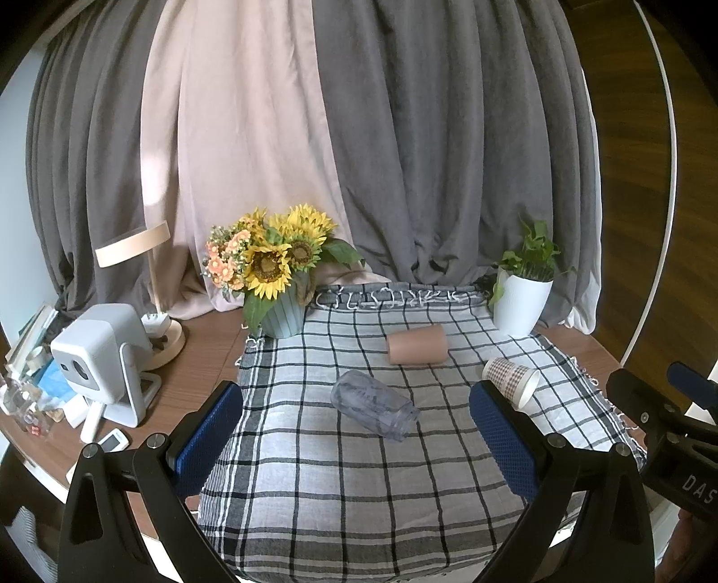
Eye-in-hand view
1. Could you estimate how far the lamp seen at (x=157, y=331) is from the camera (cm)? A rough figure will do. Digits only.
52
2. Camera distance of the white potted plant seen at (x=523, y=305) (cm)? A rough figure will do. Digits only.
54
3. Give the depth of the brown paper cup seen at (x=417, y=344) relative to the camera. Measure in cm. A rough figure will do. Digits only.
49
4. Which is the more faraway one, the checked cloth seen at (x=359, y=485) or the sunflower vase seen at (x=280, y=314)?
sunflower vase
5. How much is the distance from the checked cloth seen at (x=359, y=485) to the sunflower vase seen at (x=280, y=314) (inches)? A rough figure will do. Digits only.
15
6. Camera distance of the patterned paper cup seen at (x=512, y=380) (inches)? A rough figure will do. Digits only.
16
